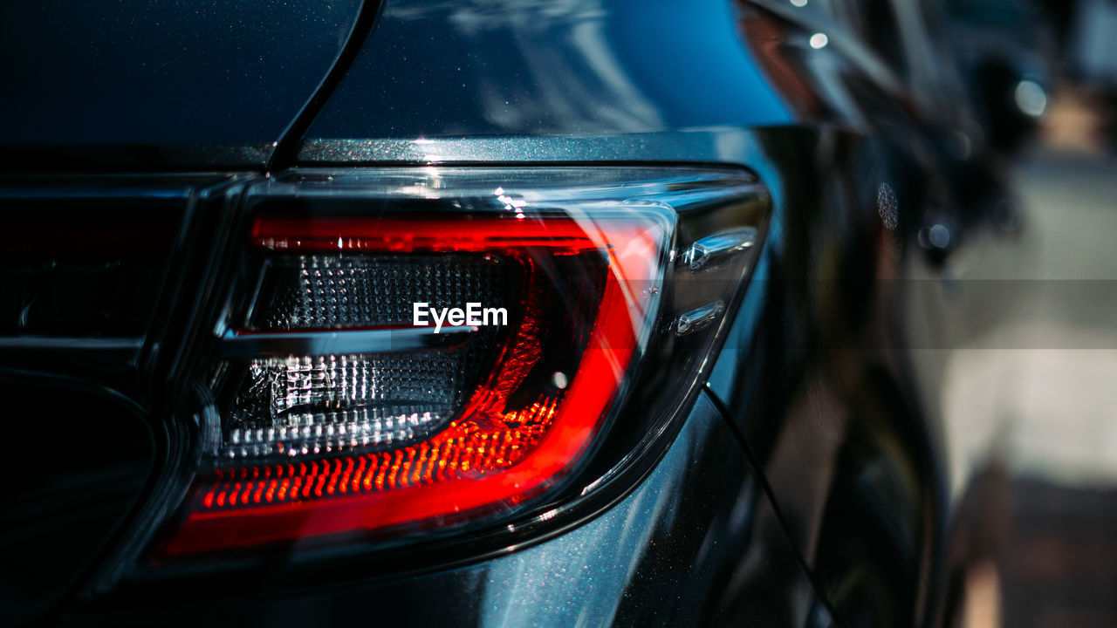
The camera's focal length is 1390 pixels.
How long is the led strip inside taillight at pixel (490, 416)?
A) 9.6 centimetres
B) 5.2 centimetres
C) 33.0 centimetres
D) 17.8 centimetres
C
Find the depth of the taillight housing.
A) 165.3 centimetres
B) 76.6 centimetres
C) 35.5 centimetres
B
how far the taillight housing at pixel (446, 351) from the led strip inside taillight at pixel (490, 416)
A) 1.2 centimetres
B) 4.7 centimetres
C) 1.9 centimetres
D) 2.9 centimetres
B
